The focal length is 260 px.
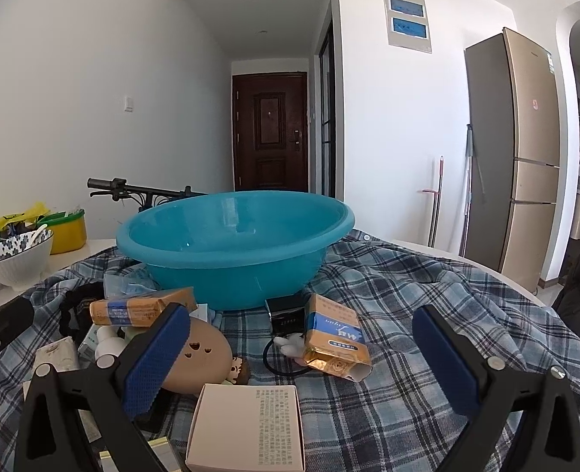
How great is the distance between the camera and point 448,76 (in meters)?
1.258

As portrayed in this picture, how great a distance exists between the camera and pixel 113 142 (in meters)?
1.226

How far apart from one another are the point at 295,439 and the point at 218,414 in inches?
1.59

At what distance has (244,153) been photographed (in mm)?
4184

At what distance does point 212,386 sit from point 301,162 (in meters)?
4.229

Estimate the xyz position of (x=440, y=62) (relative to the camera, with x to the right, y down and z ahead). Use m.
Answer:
(0.969, -1.117, 1.233)

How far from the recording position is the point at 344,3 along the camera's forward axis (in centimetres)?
116.0

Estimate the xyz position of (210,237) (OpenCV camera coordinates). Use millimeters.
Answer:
(-143, 4, 459)

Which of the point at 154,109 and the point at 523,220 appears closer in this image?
the point at 523,220

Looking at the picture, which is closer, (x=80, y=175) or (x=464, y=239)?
(x=80, y=175)

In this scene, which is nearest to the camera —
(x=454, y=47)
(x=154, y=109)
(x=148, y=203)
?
(x=148, y=203)

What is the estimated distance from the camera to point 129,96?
4.236 feet

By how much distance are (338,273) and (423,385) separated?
19.4 centimetres

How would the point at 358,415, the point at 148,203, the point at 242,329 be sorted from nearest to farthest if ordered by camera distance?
the point at 358,415 < the point at 242,329 < the point at 148,203

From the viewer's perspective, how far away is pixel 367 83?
51.90 inches

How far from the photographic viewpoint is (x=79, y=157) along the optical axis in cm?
95.2

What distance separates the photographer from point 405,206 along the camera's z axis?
1.535 meters

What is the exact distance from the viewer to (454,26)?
1118 mm

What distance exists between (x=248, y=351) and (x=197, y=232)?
10.91 inches

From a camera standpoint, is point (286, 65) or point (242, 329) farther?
point (286, 65)

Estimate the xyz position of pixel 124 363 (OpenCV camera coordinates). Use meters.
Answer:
(-0.053, 0.041, 0.065)

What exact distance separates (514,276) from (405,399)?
1.543 m

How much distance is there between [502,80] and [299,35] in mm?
2729
